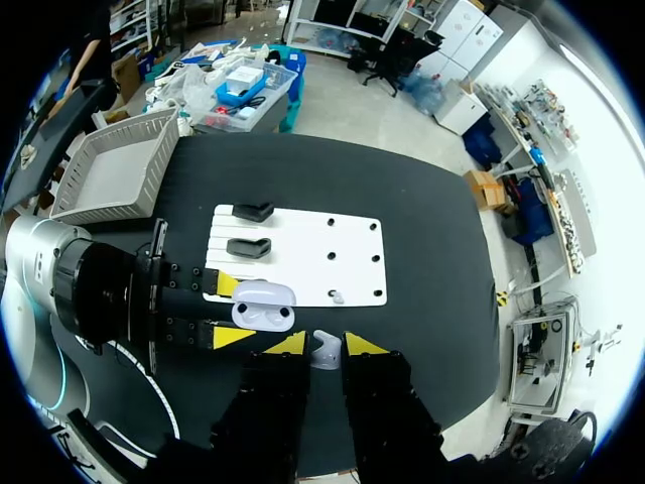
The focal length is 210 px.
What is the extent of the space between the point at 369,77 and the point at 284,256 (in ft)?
8.796

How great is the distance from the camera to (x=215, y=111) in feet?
1.543

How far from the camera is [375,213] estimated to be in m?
0.409

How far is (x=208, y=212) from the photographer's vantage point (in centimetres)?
32.3

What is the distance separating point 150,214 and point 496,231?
8.872 feet

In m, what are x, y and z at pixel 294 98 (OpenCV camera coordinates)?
(-0.202, -0.972, 1.066)

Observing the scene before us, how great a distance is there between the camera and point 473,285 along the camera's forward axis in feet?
1.426

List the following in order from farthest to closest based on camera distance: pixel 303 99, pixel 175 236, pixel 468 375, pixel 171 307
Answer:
pixel 303 99 → pixel 468 375 → pixel 175 236 → pixel 171 307

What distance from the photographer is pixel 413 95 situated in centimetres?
205.4

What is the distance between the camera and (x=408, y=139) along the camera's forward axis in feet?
5.780

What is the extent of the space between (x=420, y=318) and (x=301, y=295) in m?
0.234

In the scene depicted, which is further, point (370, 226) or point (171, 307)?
point (370, 226)

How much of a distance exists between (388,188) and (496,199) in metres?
2.042

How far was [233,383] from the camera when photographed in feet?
0.849

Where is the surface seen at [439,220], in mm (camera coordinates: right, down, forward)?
(272, -79, 458)

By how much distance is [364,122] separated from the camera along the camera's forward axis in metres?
1.666

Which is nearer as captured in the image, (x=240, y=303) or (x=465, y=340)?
(x=240, y=303)

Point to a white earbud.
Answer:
[325, 352]
